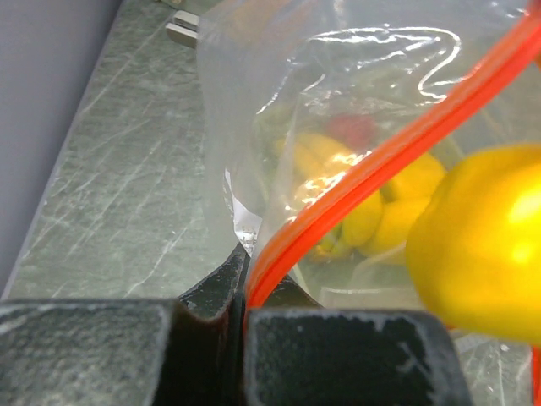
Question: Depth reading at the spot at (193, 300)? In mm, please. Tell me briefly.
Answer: That's 82 millimetres.

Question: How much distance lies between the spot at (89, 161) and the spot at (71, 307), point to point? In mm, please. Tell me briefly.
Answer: Looks like 482 millimetres.

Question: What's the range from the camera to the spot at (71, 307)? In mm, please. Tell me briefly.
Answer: It's about 34 millimetres away.

